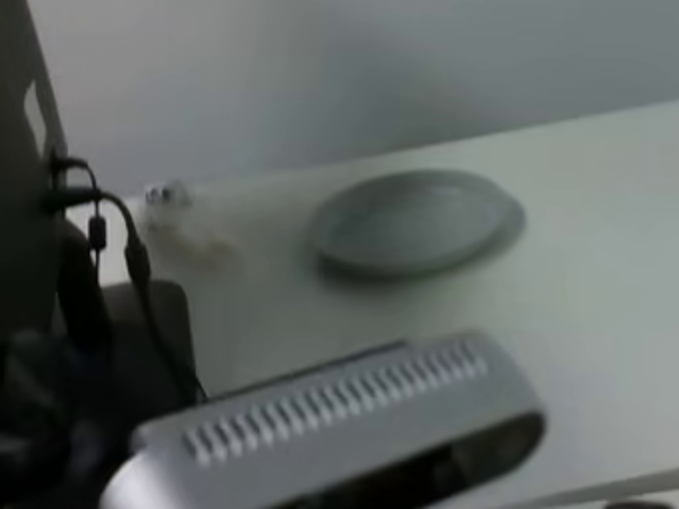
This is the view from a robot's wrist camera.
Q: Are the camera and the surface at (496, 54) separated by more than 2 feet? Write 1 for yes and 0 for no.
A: 1
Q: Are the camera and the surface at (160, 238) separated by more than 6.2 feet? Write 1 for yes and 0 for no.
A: 0
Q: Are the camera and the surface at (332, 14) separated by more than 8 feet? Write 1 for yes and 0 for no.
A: 0
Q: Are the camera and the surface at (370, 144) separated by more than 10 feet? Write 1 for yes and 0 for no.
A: 0
